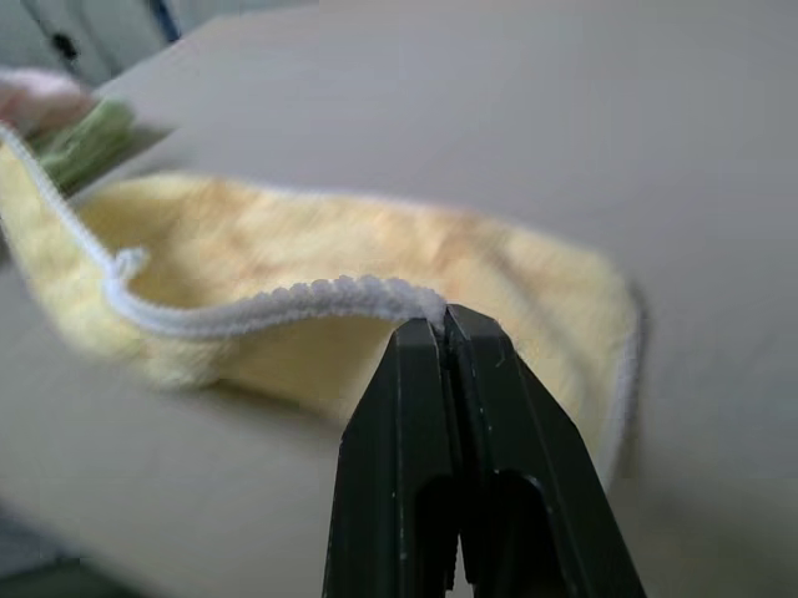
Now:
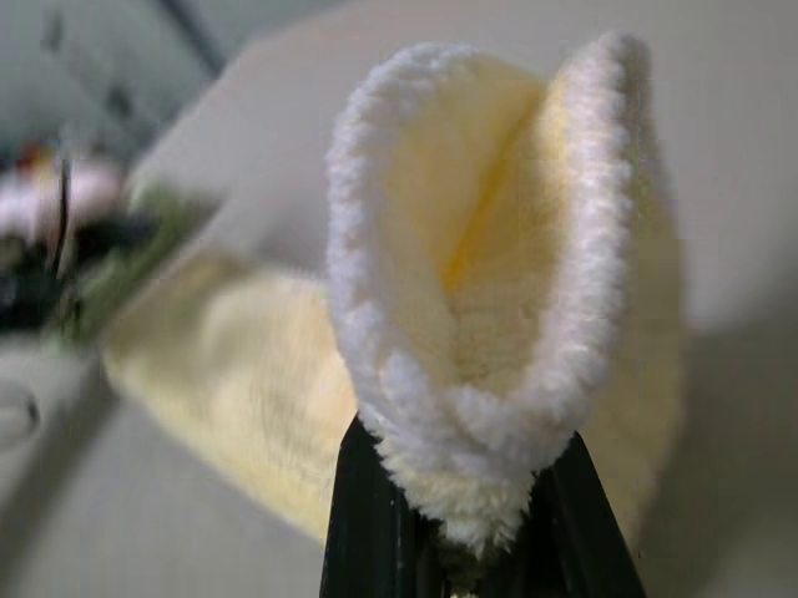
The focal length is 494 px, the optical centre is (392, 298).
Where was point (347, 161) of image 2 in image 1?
moved
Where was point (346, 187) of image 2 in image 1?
moved
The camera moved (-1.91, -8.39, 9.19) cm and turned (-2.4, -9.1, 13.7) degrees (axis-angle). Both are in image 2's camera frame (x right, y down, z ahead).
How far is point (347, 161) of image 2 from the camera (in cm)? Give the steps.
Same point in image 1: it moved, so can't triangulate
Depth by eye ≈ 6.3 cm
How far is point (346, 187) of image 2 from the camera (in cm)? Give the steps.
Same point in image 1: it moved, so can't triangulate
Depth by eye ≈ 6.2 cm
